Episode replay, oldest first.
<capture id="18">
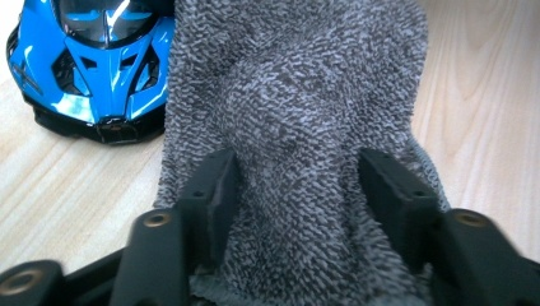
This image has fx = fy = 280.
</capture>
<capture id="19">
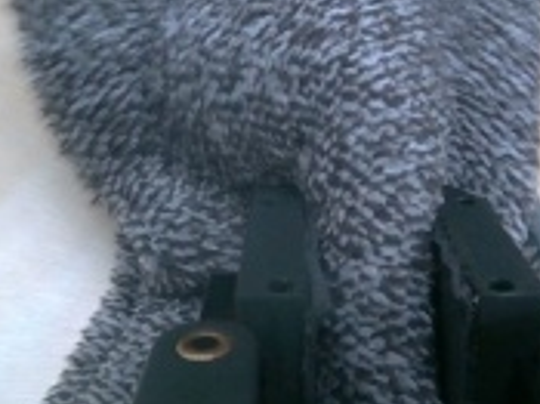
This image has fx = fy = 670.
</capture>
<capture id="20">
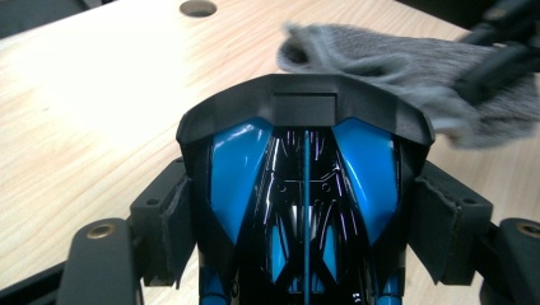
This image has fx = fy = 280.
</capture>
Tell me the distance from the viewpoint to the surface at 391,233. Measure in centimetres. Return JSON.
{"answer_cm": 7.3}
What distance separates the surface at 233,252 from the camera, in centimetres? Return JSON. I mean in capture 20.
{"answer_cm": 7.2}
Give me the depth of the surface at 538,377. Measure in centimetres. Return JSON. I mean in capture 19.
{"answer_cm": 6.7}
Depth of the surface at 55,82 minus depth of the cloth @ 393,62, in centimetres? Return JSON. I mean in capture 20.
{"answer_cm": 12.4}
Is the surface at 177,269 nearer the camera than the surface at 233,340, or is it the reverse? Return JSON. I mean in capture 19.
{"answer": "surface at 233,340"}
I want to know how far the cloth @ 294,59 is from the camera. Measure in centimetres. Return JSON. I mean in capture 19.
{"answer_cm": 8.5}
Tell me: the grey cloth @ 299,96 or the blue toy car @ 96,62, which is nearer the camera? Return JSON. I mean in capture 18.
{"answer": "grey cloth"}
